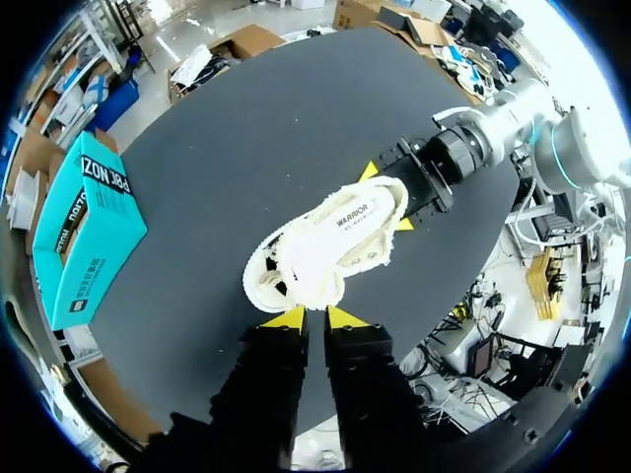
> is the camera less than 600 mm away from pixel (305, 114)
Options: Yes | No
Yes
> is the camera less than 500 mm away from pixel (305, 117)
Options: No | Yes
Yes
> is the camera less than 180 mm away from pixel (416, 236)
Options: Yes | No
No
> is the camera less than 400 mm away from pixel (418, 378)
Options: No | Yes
No
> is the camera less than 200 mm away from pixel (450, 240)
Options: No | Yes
No
